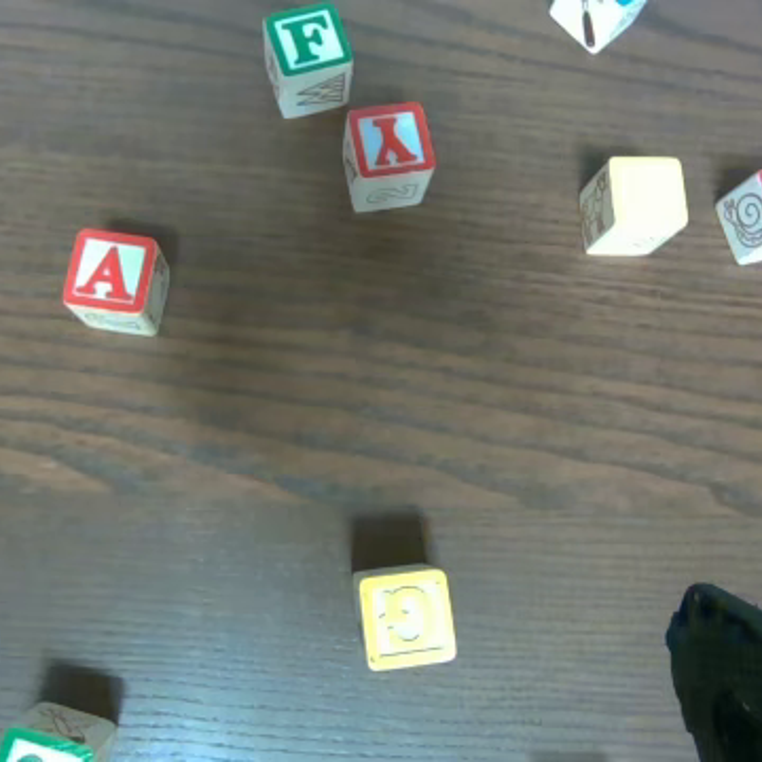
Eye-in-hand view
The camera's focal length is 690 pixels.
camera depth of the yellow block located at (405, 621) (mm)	231
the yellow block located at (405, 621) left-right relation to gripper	right
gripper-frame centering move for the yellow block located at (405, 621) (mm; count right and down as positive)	[27, 102]
